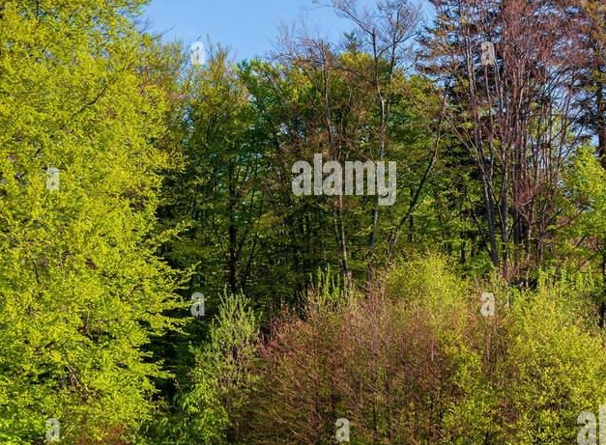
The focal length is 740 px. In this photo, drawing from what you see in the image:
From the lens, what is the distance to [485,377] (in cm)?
1900

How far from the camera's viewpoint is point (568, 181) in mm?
29917

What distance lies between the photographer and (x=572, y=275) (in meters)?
26.0

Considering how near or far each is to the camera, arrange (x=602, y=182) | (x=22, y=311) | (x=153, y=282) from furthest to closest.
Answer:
(x=602, y=182), (x=153, y=282), (x=22, y=311)

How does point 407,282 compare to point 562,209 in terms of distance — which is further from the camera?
point 562,209

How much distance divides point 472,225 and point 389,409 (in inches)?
635

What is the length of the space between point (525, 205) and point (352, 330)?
1171cm

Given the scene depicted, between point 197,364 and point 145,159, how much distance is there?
700 cm

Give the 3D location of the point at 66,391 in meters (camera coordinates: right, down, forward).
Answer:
(-6.57, 4.72, 21.00)

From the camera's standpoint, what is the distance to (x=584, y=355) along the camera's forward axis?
18409 millimetres

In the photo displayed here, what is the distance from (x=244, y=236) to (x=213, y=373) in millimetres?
13828

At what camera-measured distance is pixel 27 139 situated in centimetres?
2040

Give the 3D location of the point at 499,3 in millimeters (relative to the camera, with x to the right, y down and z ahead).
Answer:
(7718, -8600, 28638)

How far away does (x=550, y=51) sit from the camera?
1108 inches

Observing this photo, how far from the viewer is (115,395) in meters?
20.7

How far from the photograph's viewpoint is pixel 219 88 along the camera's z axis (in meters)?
38.0

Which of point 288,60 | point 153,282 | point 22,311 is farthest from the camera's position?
point 288,60

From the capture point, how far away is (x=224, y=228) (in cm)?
3715

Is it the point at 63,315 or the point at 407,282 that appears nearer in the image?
the point at 63,315

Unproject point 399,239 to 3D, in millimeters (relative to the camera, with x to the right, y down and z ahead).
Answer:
(4514, 811, 34078)

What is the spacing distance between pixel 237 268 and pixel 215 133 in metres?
6.86

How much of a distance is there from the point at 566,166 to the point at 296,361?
1630cm
